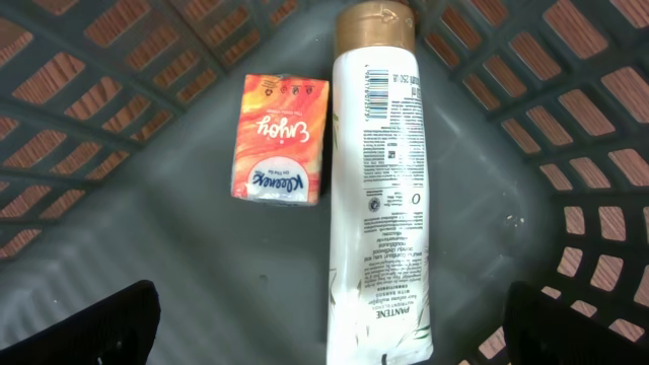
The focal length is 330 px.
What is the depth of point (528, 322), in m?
0.078
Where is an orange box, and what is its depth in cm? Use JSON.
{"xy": [278, 150], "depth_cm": 19.3}
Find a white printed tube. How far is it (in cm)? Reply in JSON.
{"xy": [379, 299], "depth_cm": 18.7}
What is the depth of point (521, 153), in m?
0.202
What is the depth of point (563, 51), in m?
0.135
